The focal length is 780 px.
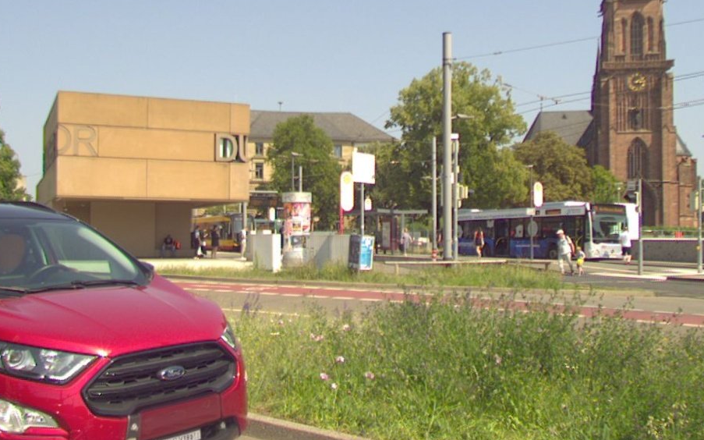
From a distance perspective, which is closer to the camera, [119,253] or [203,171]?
[119,253]

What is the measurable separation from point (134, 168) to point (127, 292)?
32906mm

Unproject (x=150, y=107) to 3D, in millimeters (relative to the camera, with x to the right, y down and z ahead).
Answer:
(-9565, -5148, 36022)

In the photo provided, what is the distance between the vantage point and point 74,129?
3461cm

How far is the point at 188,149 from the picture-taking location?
36.8 metres

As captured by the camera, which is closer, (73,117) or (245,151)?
(73,117)

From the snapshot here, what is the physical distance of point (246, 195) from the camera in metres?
38.0

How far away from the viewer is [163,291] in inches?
172

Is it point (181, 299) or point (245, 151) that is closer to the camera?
point (181, 299)

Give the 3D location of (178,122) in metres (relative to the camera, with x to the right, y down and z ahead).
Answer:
(-8.33, -4.52, 36.61)

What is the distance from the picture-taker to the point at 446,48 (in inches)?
905

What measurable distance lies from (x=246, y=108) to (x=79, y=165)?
8.45 meters

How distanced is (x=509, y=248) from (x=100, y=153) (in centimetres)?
2215

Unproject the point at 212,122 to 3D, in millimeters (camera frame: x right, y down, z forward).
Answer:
(-6831, -4581, 37341)

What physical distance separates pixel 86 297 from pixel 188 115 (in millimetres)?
33942

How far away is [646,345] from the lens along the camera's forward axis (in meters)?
6.55

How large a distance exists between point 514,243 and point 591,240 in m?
5.84

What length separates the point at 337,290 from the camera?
19291mm

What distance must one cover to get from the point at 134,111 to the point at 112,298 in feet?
110

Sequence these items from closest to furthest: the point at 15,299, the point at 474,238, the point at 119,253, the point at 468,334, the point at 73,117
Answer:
the point at 15,299 < the point at 119,253 < the point at 468,334 < the point at 73,117 < the point at 474,238

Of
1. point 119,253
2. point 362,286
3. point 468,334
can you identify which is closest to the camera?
point 119,253

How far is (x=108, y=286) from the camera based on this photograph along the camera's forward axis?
4.26 m

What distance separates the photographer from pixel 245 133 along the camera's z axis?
125ft
